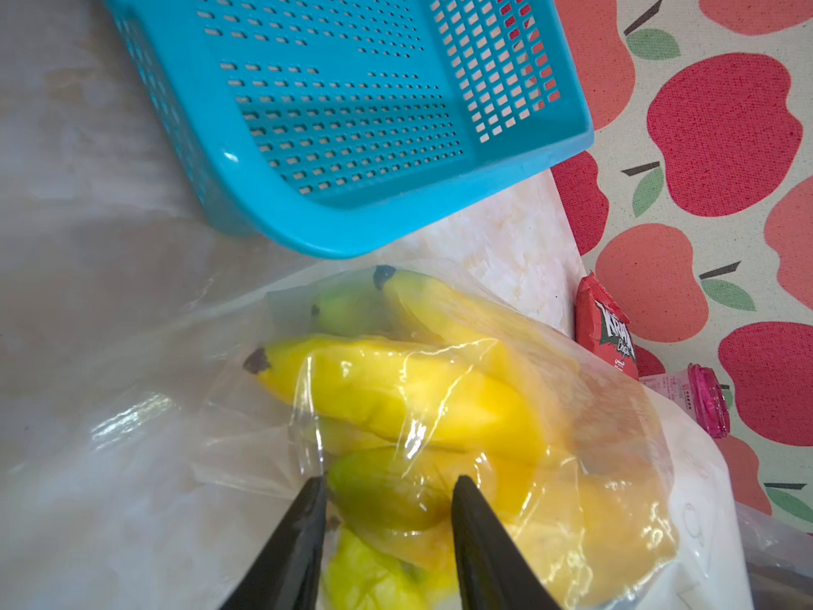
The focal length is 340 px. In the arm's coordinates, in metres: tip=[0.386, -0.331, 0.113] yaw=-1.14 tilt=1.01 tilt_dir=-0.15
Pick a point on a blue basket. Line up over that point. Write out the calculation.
Blue basket: pixel (348, 117)
Where the gripper would land: (391, 491)
Error right in the image: about 0.037 m, ignoring height (the point only appears left of the landing spot because of the viewpoint)
Error up in the image: about 0.213 m
Image right, in the arm's axes = (cos(yaw), sin(yaw)) = (cos(-1.14), sin(-1.14)) = (0.418, -0.909)
Image up, in the arm's axes = (-sin(yaw), cos(yaw)) = (0.909, 0.418)
Move = error right * image right + error up * image up = 0.037 * (0.418, -0.909) + 0.213 * (0.909, 0.418) = (0.209, 0.055) m
Target = tip + move = (0.386, -0.331) + (0.209, 0.055) = (0.595, -0.276) m
Length of the move = sqrt(0.209^2 + 0.055^2) = 0.216 m
Lined up to begin with (within 0.02 m)? 0.216 >= 0.02, so no
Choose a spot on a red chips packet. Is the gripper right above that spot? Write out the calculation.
Red chips packet: pixel (602, 333)
Where the gripper would land: (391, 491)
Error right in the image: about 0.414 m
Error up in the image: about 0.113 m
Image right, in the arm's axes = (cos(yaw), sin(yaw)) = (cos(-1.14), sin(-1.14)) = (0.418, -0.909)
Image up, in the arm's axes = (-sin(yaw), cos(yaw)) = (0.909, 0.418)
Move = error right * image right + error up * image up = 0.414 * (0.418, -0.909) + 0.113 * (0.909, 0.418) = (0.276, -0.329) m
Target = tip + move = (0.386, -0.331) + (0.276, -0.329) = (0.662, -0.660) m
Length of the move = sqrt(0.276^2 + (-0.329)^2) = 0.429 m
Lined up (within 0.02 m)? 0.429 >= 0.02, so no
